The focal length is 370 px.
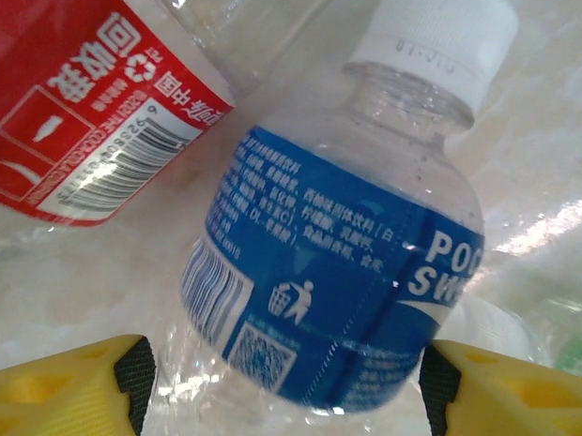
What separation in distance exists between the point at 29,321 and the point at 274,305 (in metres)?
0.124

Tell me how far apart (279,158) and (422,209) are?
28 mm

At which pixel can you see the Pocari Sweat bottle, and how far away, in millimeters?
(337, 276), 67 millimeters

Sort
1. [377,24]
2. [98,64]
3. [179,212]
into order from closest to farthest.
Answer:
1. [98,64]
2. [377,24]
3. [179,212]

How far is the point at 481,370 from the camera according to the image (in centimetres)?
7.3

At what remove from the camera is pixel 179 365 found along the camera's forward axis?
0.474 ft

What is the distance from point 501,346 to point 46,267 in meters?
0.174

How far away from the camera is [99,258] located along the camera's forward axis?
0.133 m

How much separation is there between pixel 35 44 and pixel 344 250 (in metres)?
0.061

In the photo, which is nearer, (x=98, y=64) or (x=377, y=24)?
(x=98, y=64)

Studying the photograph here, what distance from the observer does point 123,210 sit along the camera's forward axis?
12.9 centimetres

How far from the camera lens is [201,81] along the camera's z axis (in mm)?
71

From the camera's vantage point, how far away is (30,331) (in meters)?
0.142

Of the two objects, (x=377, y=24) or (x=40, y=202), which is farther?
(x=377, y=24)

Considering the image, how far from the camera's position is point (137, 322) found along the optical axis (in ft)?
0.459

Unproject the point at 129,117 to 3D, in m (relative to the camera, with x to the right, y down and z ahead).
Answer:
(-0.030, -0.019, 0.068)

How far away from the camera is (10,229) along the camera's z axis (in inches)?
5.15

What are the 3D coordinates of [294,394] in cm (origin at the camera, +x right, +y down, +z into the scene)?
(0.1, 3.5, 7.2)
